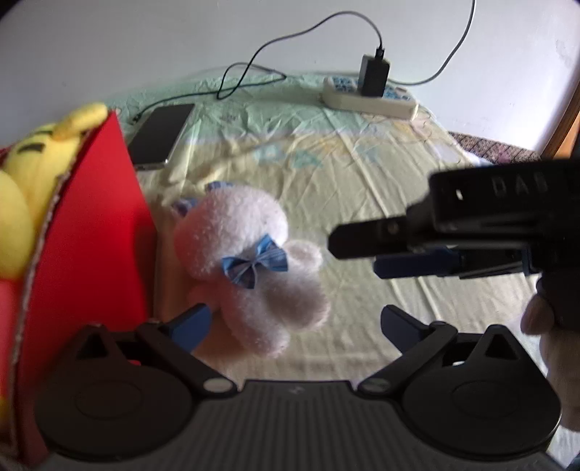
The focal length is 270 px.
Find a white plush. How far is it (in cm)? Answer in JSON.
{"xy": [232, 218], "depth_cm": 16.2}
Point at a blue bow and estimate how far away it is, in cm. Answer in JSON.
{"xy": [240, 270], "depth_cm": 16.5}
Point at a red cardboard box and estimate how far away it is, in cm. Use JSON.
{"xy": [91, 270], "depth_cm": 10.2}
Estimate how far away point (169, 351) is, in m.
0.071
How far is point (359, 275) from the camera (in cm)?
22.5
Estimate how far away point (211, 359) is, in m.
0.169
